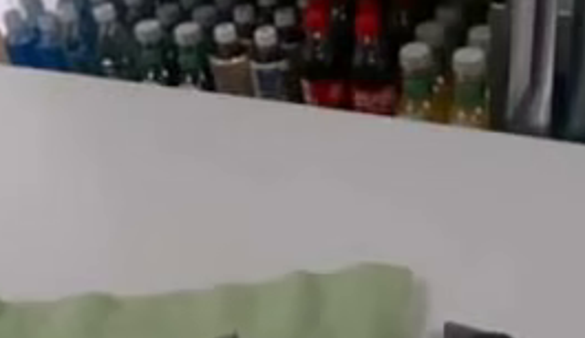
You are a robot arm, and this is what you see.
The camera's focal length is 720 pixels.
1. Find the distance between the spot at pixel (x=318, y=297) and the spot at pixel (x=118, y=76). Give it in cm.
Approximately 100.2cm
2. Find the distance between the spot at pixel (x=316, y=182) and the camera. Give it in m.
Approximately 0.305m
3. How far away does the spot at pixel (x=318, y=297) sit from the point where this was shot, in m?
Approximately 0.245m
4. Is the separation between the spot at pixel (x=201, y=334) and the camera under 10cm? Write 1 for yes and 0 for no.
0
